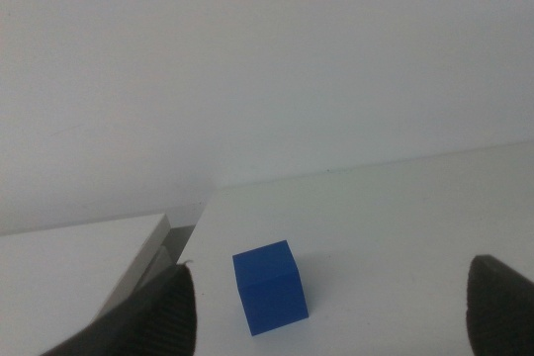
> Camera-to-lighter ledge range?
54.0 centimeters.
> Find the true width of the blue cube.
4.8 centimeters.
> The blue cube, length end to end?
6.9 centimeters.
